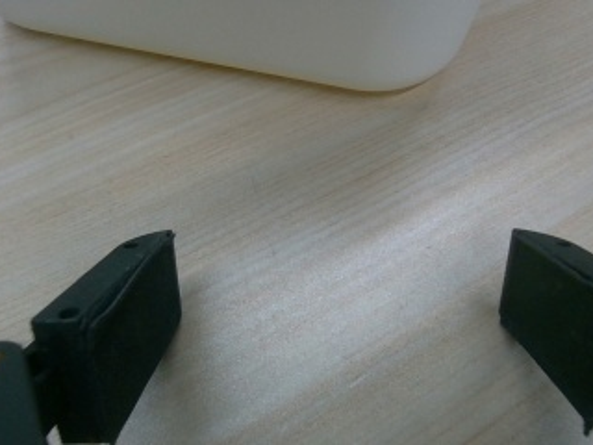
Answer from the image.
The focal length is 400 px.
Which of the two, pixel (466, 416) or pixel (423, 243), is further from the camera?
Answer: pixel (423, 243)
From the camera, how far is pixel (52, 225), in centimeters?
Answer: 11.6
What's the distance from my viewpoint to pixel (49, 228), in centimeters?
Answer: 11.5
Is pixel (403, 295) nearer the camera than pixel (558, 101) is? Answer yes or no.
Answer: yes
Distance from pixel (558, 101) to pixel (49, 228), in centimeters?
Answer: 17.0
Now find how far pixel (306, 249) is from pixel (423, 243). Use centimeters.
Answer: 3.3
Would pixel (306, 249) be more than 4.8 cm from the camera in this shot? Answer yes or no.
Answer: yes
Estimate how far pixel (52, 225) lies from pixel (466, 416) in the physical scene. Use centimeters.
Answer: 12.0
